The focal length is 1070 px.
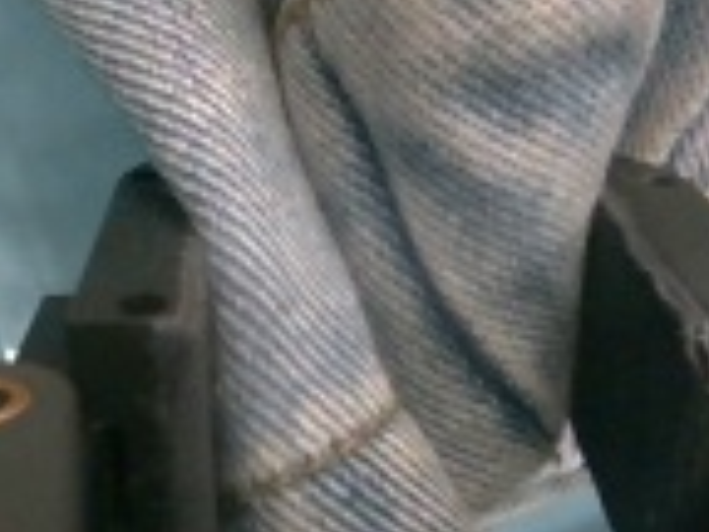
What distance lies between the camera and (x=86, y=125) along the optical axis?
0.174 m

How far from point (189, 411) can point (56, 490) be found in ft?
0.052

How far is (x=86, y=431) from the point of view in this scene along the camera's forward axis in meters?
0.077

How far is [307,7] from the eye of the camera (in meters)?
0.090

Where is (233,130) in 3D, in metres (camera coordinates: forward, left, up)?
(0.087, 0.010, 0.011)

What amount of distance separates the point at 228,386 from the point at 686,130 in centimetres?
5.5

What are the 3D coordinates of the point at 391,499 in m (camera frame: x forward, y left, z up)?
(0.087, -0.003, -0.019)

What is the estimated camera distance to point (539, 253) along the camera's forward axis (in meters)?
0.094

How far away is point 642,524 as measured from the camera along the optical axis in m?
0.086

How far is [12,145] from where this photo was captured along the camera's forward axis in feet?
0.557

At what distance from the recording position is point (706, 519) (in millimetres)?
82

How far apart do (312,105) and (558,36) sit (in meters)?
0.021

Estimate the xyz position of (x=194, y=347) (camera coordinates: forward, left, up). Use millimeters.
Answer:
(78, 12, -6)

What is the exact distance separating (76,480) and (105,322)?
0.044 ft

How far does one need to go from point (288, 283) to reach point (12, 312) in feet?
0.288

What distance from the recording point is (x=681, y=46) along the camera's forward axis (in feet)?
0.333

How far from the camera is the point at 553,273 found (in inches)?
3.76
